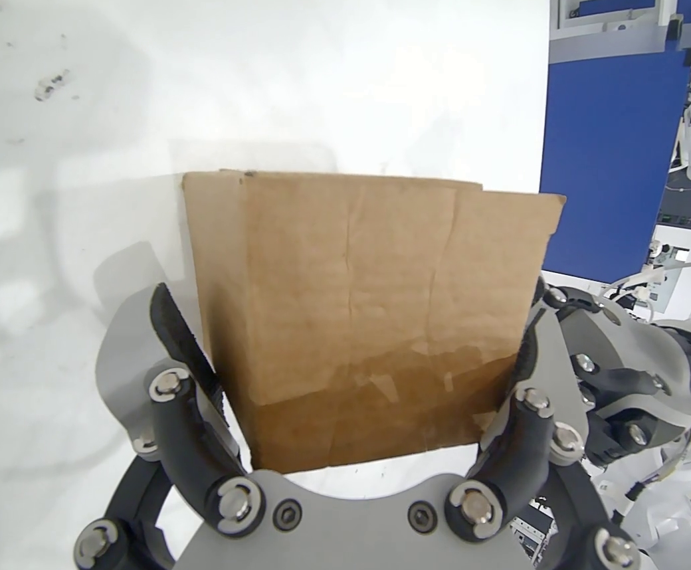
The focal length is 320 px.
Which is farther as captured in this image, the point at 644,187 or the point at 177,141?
the point at 644,187

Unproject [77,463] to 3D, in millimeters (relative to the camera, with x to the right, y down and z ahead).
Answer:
(-110, 73, 123)

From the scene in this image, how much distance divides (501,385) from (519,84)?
324mm

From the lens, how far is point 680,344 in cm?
15.2

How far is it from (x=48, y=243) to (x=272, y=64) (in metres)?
0.112

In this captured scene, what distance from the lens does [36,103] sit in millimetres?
92

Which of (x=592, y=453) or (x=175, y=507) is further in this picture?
(x=175, y=507)

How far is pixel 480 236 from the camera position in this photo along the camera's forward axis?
0.084 metres

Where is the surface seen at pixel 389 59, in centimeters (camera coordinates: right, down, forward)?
(2.5, -13.1, 18.3)

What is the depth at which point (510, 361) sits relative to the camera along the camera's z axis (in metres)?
0.098

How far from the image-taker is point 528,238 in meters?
0.086

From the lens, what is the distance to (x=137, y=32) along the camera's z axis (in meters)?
0.105

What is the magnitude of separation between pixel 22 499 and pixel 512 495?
0.172 m

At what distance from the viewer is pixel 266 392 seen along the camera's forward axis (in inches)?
3.44

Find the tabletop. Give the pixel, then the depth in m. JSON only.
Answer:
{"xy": [272, 34], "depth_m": 0.136}

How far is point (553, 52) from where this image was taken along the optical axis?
0.808 metres

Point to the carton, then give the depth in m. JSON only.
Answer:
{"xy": [371, 247], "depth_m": 0.083}

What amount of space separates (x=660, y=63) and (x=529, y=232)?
900 mm

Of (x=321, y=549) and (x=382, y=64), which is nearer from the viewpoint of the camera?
(x=321, y=549)
